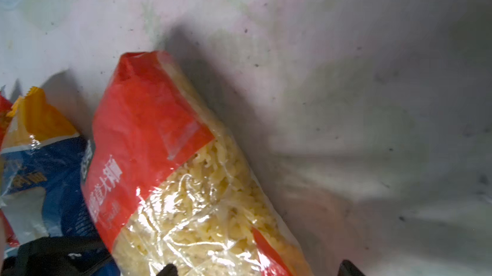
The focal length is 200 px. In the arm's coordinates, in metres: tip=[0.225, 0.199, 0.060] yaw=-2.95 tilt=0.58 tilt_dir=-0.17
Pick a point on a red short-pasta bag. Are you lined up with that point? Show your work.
Red short-pasta bag: pixel (180, 173)
Where the gripper would land: (260, 258)
Offset right in the image ≈ -0.048 m
Offset up in the image ≈ 0.036 m
Image right, in the arm's axes = (cos(yaw), sin(yaw)) = (cos(-2.95), sin(-2.95)) = (-0.982, -0.190)
Image up, in the arm's axes = (-sin(yaw), cos(yaw)) = (0.190, -0.982)
Move = offset right × image right + offset up × image up = -0.048 × (-0.982, -0.190) + 0.036 × (0.190, -0.982) = (0.054, -0.026) m
Target = tip + move = (0.225, 0.199) + (0.054, -0.026) = (0.279, 0.173) m
Distance to move = √(0.054² + (-0.026)²) = 0.060 m
Lined up (within 0.02 m)? 0.060 ≥ 0.02, so no
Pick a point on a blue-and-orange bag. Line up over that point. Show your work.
Blue-and-orange bag: pixel (45, 182)
Where the gripper would land: (260, 258)
Offset right in the image ≈ -0.263 m
Offset up in the image ≈ -0.010 m (measured in the arm's xy plane; from this camera angle, the point appears above the landing spot)
Image right, in the arm's axes = (cos(yaw), sin(yaw)) = (cos(-2.95), sin(-2.95)) = (-0.982, -0.190)
Image up, in the arm's axes = (-sin(yaw), cos(yaw)) = (0.190, -0.982)
Move = offset right × image right + offset up × image up = -0.263 × (-0.982, -0.190) + (-0.010) × (0.190, -0.982) = (0.256, 0.060) m
Target = tip + move = (0.225, 0.199) + (0.256, 0.060) = (0.481, 0.259) m
Distance to move = √(0.256² + 0.060²) = 0.263 m
Already lined up (within 0.02 m)? 0.263 ≥ 0.02, so no
